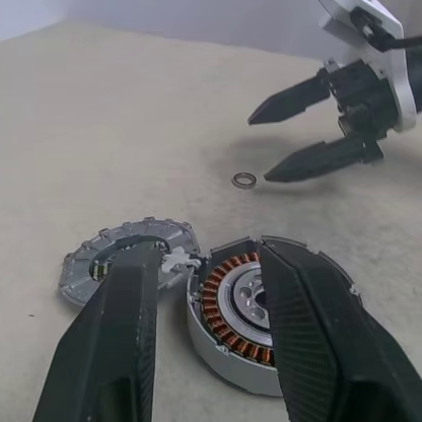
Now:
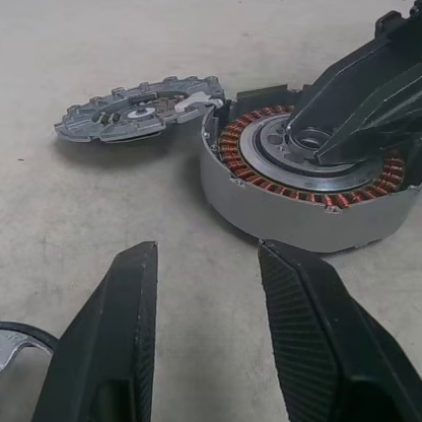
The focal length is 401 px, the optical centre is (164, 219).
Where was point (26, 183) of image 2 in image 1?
[41, 342]
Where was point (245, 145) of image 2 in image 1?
[223, 303]
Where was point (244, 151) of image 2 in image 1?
[223, 310]
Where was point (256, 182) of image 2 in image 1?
[235, 342]
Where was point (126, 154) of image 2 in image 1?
hidden
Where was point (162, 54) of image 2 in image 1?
[136, 178]
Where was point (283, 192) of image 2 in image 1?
[257, 351]
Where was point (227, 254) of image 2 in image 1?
[219, 401]
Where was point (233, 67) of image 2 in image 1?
[200, 191]
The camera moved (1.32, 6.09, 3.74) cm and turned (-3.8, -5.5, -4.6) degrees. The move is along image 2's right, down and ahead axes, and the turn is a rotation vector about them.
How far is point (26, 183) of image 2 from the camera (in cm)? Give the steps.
Same point in image 1: (41, 342)
Lens distortion: small
Corrected for the turn = (41, 342) rotated by (3.8, 5.5, 4.6) degrees = (76, 303)
Parallax in y = 303 - 183 = 120 px
Pixels from centre = 303 - 219 = 84 px
Depth = (focal length × move down - pixels from centre × move ahead) / parallax = (401 × 6.09 - 84 × 3.74) / 120 = (2442.09 - 314.16) / 120 = 2127.93 / 120 = 17.7 cm
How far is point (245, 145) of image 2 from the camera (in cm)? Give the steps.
Same point in image 1: (223, 303)
Lens distortion: small
Corrected for the turn = (223, 303) rotated by (3.8, 5.5, 4.6) degrees = (256, 283)
Parallax in y = 283 - 145 = 138 px
Pixels from centre = 283 - 219 = 64 px
Depth = (focal length × move down - pixels from centre × move ahead) / parallax = (401 × 6.09 - 64 × 3.74) / 138 = (2442.09 - 239.36) / 138 = 2202.73 / 138 = 16.0 cm
